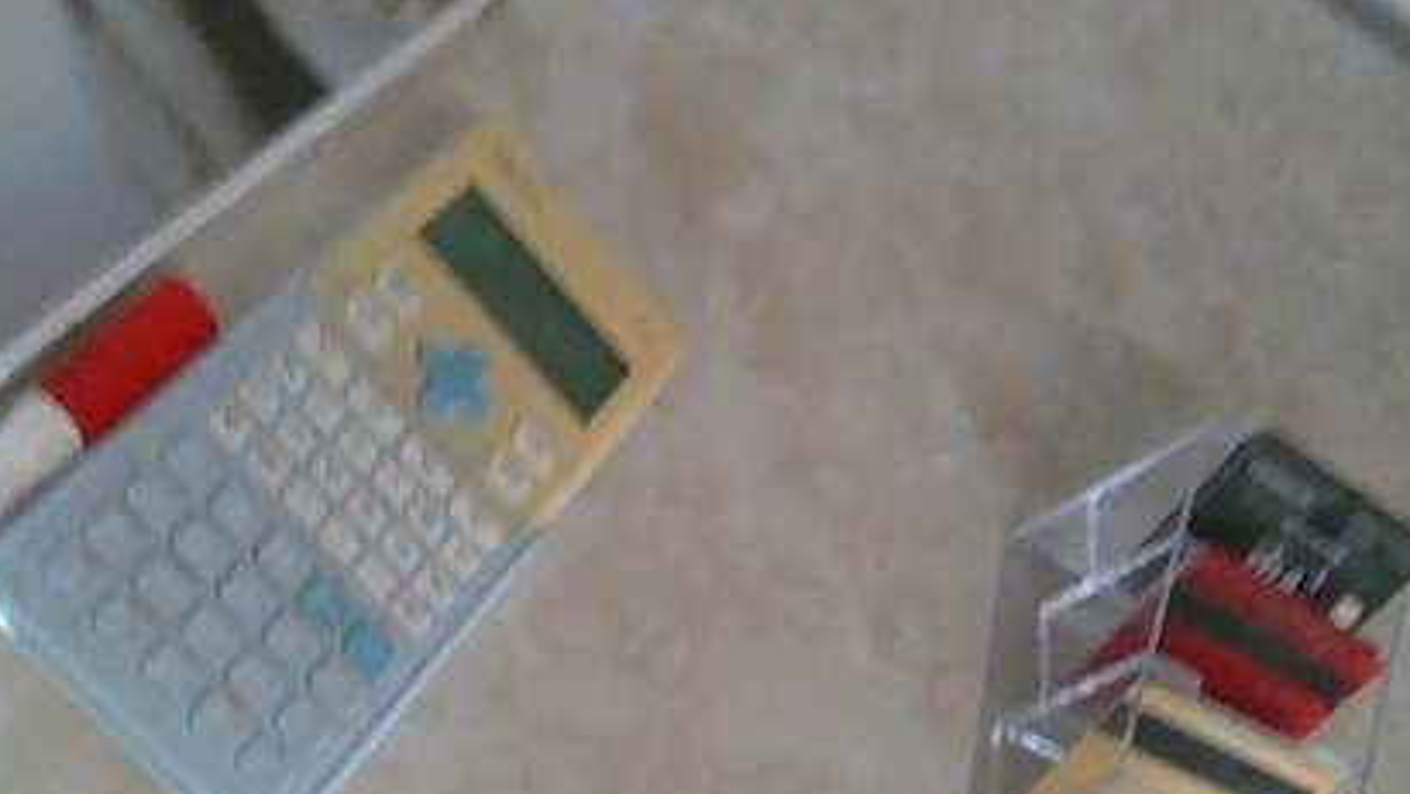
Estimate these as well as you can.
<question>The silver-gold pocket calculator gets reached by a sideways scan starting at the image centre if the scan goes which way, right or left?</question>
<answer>left</answer>
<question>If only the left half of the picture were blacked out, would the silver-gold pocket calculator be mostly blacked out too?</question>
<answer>yes</answer>
